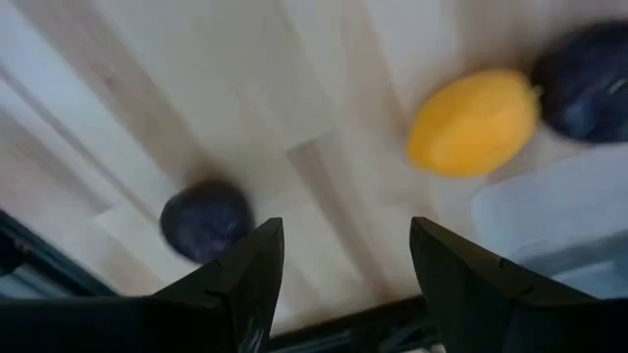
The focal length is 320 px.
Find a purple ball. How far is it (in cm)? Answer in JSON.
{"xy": [205, 221], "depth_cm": 20.8}
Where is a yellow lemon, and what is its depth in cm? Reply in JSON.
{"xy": [474, 120], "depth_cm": 17.2}
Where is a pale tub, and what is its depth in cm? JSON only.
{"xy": [559, 212], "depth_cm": 26.8}
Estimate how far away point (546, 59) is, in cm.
17.7
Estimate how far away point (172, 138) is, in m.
0.222
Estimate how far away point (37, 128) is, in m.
0.216
